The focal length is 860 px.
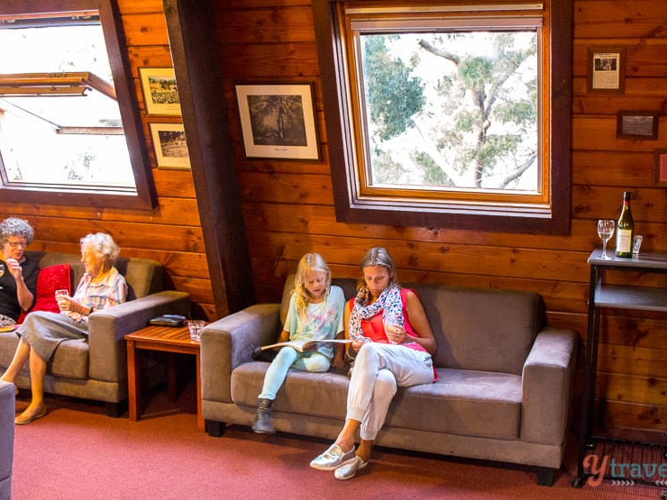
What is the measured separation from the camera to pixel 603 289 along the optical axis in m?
3.91

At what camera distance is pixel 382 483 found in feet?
12.1

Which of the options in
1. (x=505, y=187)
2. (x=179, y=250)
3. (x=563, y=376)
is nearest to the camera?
(x=563, y=376)

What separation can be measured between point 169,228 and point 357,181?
119 cm

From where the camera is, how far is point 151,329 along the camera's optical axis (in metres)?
4.50

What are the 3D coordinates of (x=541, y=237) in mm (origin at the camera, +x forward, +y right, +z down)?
(4103, 993, -60)

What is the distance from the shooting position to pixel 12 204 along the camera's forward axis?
211 inches

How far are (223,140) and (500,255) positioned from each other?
1.54 meters

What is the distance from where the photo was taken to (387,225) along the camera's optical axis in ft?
14.5

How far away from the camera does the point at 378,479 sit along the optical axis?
3.71m

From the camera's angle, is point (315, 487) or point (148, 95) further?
point (148, 95)

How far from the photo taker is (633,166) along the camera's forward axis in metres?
3.84

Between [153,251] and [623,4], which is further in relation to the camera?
[153,251]

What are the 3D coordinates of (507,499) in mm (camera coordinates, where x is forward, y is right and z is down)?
(3514, 711, 1023)

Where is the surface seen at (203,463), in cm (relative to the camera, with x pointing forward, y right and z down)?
(392, -60, 98)

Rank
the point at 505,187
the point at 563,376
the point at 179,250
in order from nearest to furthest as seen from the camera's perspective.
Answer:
the point at 563,376
the point at 505,187
the point at 179,250

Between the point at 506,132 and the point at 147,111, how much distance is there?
1904 millimetres

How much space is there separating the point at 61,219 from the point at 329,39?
7.25ft

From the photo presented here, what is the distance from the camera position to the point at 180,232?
16.2ft

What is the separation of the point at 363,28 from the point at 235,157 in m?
1.03

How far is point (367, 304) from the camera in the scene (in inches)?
164

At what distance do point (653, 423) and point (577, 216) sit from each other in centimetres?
109
